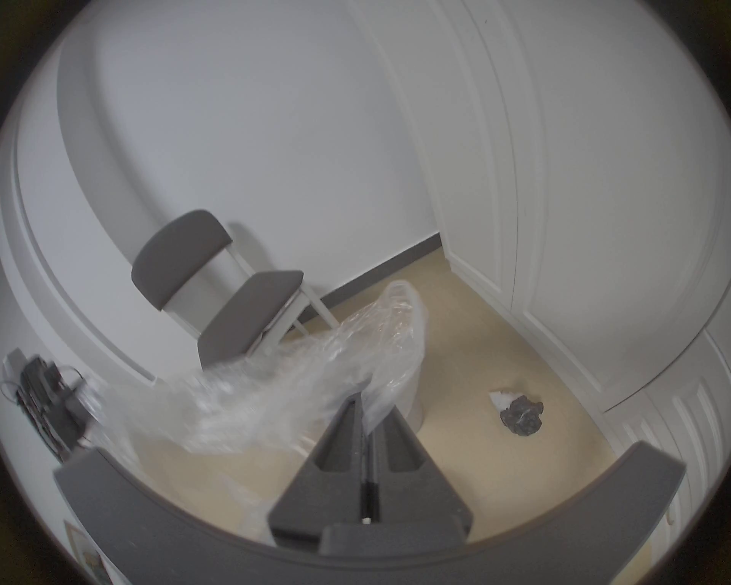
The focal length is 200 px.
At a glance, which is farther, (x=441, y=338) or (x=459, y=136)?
(x=441, y=338)

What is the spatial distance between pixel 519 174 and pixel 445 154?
0.789 ft

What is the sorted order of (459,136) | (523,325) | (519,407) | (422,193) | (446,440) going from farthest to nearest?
1. (422,193)
2. (523,325)
3. (446,440)
4. (459,136)
5. (519,407)

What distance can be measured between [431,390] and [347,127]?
1.01 meters

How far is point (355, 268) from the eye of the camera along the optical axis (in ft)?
3.31

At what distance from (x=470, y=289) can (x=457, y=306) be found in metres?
0.10

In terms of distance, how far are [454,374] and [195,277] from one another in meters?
1.15

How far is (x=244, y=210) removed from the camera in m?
0.71

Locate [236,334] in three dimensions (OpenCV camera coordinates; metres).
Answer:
(-0.337, 0.110, 0.452)

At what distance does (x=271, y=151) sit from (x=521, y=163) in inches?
31.59

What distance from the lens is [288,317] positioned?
0.52m

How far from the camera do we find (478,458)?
37.8 centimetres

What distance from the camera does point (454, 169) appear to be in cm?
45.2

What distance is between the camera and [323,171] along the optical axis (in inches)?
28.12

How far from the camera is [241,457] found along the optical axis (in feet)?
2.05

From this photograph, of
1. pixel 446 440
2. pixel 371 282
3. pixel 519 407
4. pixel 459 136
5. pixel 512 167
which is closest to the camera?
pixel 512 167

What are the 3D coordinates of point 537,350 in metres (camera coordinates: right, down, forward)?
(0.536, 0.178, 0.479)

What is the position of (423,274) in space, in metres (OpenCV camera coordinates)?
(0.298, -0.096, 0.977)

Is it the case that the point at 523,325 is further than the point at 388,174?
No

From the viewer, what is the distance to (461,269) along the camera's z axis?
2.467 ft

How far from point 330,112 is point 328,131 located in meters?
0.08

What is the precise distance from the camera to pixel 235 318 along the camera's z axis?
52.2cm

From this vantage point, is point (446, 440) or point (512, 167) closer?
point (512, 167)
